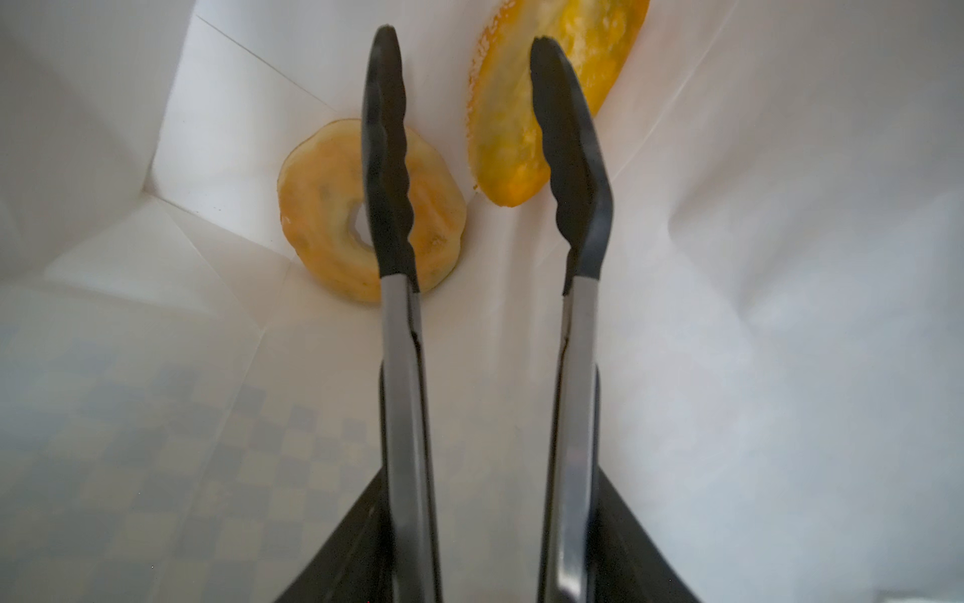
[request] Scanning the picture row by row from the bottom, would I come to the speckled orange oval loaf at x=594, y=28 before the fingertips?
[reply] No.
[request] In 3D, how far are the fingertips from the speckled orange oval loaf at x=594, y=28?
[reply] I estimate 17.3 cm.
